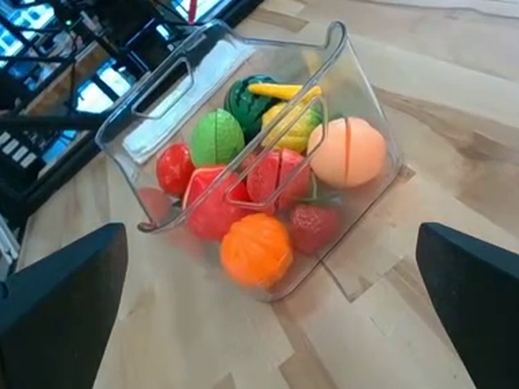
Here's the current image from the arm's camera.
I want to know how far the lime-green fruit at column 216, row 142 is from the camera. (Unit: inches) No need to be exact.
15 inches

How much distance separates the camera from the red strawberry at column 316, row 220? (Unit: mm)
286 millimetres

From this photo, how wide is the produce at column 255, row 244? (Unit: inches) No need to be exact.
2 inches

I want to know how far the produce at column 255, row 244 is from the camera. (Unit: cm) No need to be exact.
28 centimetres

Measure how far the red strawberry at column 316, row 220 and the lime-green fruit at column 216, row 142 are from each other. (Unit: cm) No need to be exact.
12 centimetres

